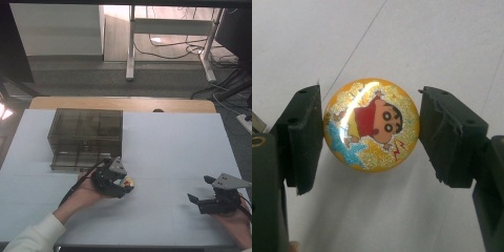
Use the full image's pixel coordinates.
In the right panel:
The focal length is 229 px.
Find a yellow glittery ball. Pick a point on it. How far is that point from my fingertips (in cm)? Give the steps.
Where the fingertips would meet: pixel (366, 116), depth: about 10.8 cm
Yellow glittery ball: pixel (372, 126), depth: about 9.3 cm
Forward = object depth - fingertip depth = 9.3 - 10.8 = -1.5 cm
Right of the fingertips: about 0.2 cm
Down from the fingertips: about 0.5 cm
Total distance = sqrt(forward^2 + right^2 + down^2) = sqrt((-1.5)^2 + 0.2^2 + 0.5^2) = 1.6 cm
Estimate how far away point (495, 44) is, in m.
0.162
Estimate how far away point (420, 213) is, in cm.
12.2
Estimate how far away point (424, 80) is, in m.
0.150
